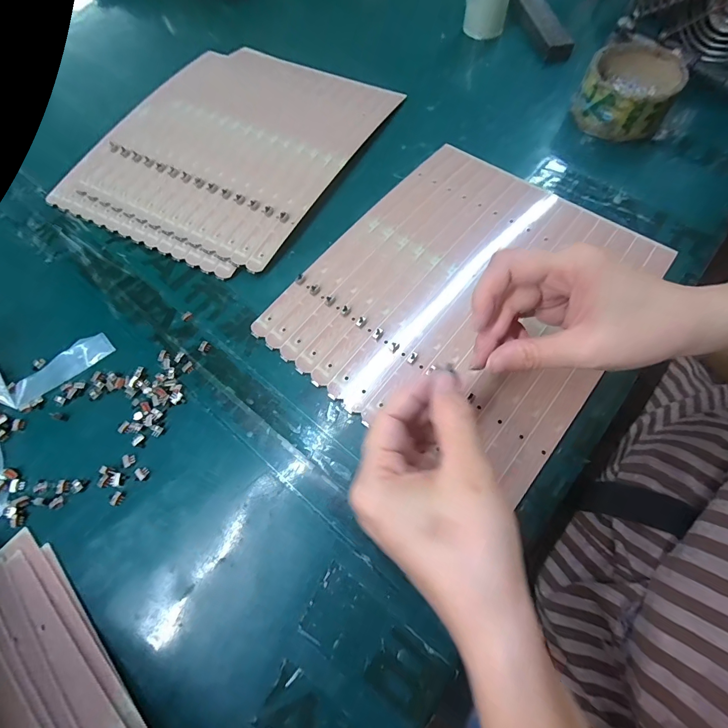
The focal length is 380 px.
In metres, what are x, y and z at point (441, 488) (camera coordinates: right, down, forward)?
(0.035, 0.057, 0.172)

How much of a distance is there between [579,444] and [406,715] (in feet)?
0.660

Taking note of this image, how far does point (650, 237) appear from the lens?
13.51 inches

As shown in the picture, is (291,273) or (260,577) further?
(291,273)

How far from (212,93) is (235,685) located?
1.815 ft

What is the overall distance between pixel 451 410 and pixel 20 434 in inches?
12.98

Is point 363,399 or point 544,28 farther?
point 544,28

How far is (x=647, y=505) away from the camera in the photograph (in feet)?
1.036

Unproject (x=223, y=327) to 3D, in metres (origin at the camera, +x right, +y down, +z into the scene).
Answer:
(-0.120, -0.031, 0.326)

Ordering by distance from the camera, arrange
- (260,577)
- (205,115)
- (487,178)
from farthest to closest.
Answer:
(205,115) > (487,178) > (260,577)

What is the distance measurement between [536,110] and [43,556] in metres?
0.612

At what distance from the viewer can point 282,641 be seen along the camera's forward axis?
0.231m

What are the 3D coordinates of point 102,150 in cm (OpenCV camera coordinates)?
(-27.7, -22.7, 40.3)

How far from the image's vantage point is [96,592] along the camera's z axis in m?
0.247

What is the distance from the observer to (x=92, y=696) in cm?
21.3

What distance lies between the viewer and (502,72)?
454 millimetres

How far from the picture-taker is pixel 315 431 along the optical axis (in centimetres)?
28.4

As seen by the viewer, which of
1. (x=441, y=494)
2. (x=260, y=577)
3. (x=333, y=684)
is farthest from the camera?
(x=260, y=577)

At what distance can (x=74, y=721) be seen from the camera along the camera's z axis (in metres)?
0.203

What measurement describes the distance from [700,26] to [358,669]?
2.243ft

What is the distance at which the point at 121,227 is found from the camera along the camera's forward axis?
0.374 metres
